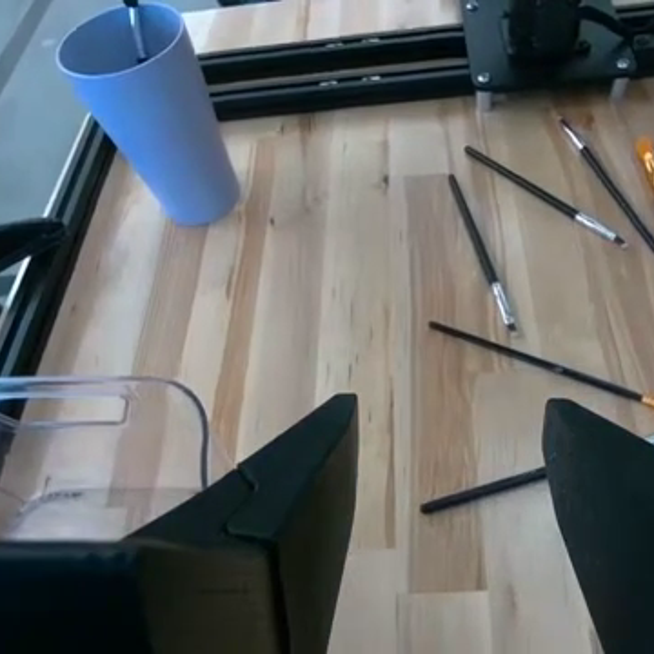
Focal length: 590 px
### In a horizontally flipped copy of this photo, which side of the thin black paintbrush at pixel [456, 189] would the lilac cup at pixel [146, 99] be on: left or right?
right

### Once the picture is given a quarter turn to the right, is the thin dark paintbrush at pixel [447, 329] positioned higher or lower than the lilac cup?
lower

### Which side edge, right or left, could the thin dark paintbrush at pixel [447, 329] reach only after the longer sideways trip?
left

